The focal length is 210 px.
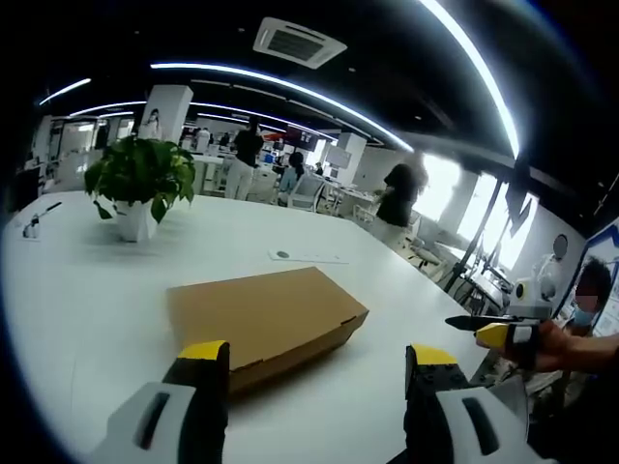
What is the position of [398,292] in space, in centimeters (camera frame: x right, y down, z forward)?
(27.6, 14.0, 65.3)

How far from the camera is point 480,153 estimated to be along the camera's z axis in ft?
8.738

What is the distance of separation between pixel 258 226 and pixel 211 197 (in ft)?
1.295

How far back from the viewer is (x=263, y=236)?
0.714 metres

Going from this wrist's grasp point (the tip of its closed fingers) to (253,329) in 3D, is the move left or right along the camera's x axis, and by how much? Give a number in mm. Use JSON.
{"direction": "left", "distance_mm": 78}

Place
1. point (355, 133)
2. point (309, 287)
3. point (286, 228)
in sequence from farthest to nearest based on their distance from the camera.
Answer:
point (355, 133) > point (286, 228) > point (309, 287)

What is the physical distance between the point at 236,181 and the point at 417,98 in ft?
10.409

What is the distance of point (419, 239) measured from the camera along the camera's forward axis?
9.114ft

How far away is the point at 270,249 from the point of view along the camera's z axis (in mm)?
640

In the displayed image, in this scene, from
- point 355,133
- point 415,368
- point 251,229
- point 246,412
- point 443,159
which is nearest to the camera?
point 415,368

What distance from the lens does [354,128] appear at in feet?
15.577

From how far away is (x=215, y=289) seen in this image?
10.56 inches

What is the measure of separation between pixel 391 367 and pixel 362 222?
288.4cm

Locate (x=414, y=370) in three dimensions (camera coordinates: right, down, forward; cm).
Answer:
(4.8, 5.9, 8.1)

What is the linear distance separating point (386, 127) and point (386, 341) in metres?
4.937

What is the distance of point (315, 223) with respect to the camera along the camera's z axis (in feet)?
3.461

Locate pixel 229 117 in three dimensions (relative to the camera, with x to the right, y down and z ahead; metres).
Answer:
(-2.686, -4.059, 4.725)

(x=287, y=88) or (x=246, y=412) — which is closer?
(x=246, y=412)

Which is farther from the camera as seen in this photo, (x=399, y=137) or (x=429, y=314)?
(x=399, y=137)

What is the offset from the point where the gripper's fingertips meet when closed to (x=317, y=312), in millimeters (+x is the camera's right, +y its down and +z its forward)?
(1, 42, 176)

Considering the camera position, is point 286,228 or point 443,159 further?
point 443,159

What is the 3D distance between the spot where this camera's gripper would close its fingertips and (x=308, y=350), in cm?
15.6

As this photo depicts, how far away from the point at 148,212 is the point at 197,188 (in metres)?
2.736

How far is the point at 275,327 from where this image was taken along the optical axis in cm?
24.7

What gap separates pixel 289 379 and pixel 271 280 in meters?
0.167

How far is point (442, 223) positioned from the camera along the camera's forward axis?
376.1cm

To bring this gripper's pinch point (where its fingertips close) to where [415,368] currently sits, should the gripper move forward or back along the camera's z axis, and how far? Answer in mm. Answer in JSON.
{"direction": "back", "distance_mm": 44}
